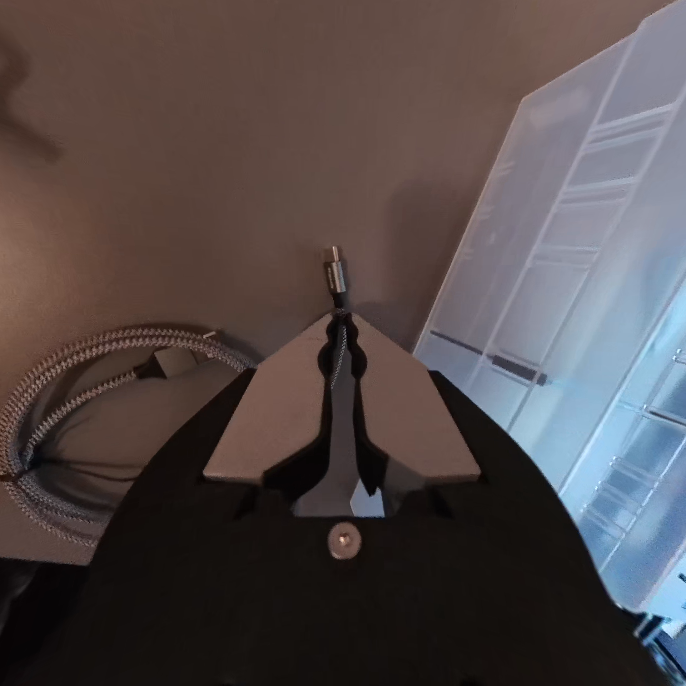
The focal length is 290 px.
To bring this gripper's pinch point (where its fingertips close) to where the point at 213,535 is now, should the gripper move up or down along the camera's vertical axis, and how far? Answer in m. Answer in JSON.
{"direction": "down", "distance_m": 0.048}

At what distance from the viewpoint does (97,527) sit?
14.0cm

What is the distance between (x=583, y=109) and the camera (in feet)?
0.402

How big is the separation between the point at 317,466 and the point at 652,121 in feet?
0.512

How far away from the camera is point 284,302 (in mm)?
143

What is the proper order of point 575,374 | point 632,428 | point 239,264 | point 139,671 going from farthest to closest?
point 632,428, point 239,264, point 575,374, point 139,671

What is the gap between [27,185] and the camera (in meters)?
0.096

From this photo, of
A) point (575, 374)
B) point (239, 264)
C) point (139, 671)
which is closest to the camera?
point (139, 671)

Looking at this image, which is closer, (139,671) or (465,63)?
(139,671)

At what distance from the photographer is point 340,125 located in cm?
12.7

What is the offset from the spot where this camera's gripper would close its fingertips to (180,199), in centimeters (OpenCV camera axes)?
(-6.4, -4.2, -3.9)

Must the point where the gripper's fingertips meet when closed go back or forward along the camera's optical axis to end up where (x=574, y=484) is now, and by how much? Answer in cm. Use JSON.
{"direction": "forward", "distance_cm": 8.7}

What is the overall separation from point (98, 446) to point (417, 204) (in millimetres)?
194

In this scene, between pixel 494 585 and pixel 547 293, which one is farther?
pixel 547 293

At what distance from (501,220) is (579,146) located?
0.124 ft

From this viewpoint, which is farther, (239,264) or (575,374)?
(239,264)

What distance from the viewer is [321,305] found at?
151 mm

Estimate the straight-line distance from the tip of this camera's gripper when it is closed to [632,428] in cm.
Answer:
25.5

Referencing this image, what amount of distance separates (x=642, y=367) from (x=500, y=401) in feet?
0.661

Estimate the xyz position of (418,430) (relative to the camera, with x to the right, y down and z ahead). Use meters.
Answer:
(0.020, 0.023, 0.075)

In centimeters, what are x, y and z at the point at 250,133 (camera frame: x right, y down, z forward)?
(-3.7, -8.4, 11.5)

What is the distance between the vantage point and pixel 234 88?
10.9 centimetres

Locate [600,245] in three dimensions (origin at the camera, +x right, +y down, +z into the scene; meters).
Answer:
(0.092, -0.035, 0.103)

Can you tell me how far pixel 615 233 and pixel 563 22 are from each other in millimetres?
143

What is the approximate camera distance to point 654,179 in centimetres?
9.3

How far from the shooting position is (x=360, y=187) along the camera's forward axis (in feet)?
0.457

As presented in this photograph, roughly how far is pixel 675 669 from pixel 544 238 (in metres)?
5.535
